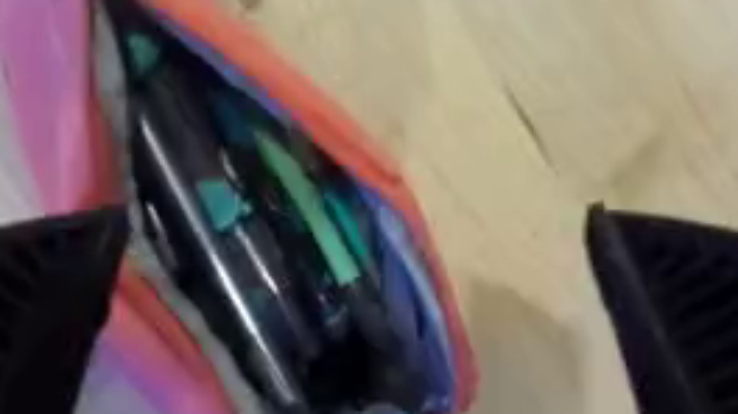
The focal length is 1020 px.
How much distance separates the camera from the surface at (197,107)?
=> around 14.1 inches
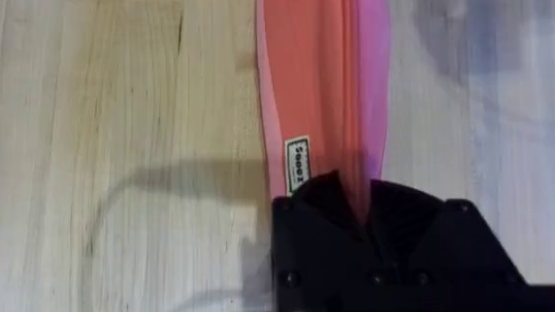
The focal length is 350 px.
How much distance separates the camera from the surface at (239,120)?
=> around 10.7 inches
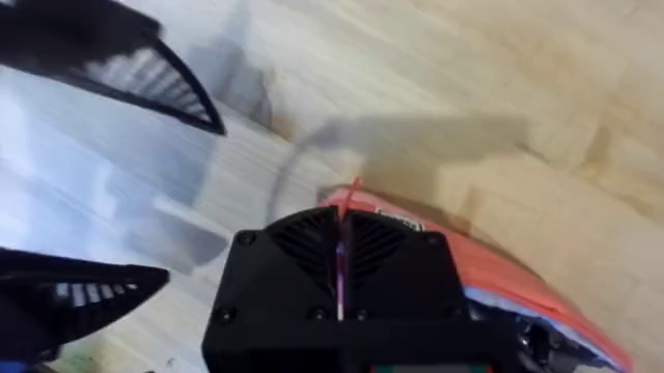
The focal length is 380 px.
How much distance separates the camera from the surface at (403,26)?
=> around 11.7 inches
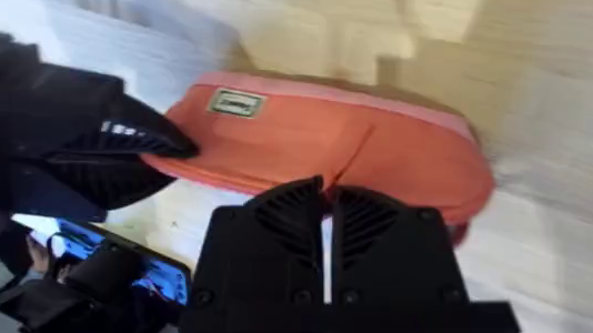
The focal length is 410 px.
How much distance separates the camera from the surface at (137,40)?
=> around 13.6 inches
